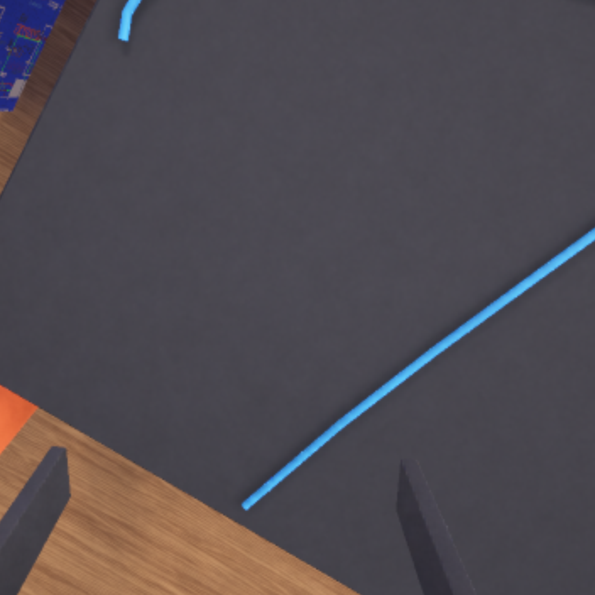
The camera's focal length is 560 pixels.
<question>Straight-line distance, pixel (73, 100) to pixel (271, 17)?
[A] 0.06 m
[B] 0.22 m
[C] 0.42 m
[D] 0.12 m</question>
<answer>D</answer>
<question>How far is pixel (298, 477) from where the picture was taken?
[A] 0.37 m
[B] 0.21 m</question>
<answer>A</answer>
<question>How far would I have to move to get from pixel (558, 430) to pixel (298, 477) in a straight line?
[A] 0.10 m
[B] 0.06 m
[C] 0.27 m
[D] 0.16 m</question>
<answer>D</answer>
